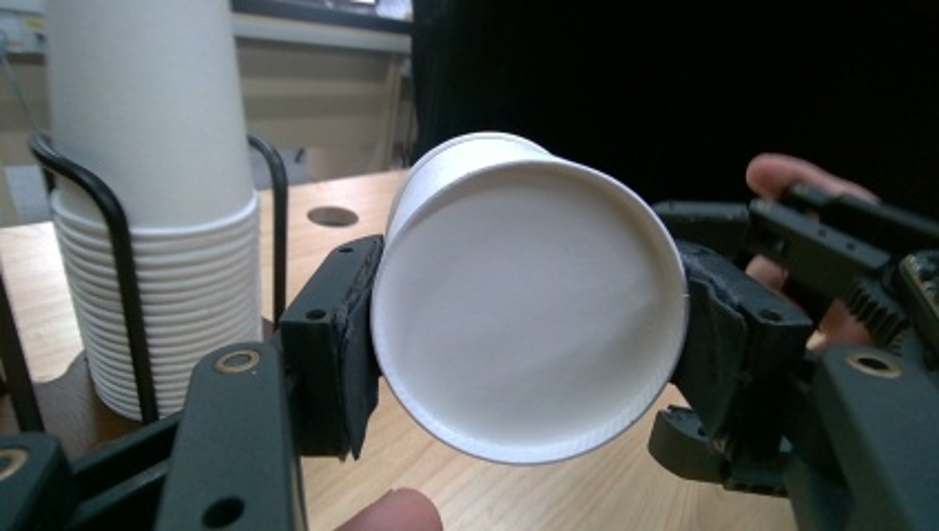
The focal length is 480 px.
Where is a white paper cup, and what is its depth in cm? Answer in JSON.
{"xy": [530, 297], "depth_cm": 9.0}
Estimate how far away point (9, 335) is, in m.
0.16
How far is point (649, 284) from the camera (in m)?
0.09
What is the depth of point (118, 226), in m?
0.17
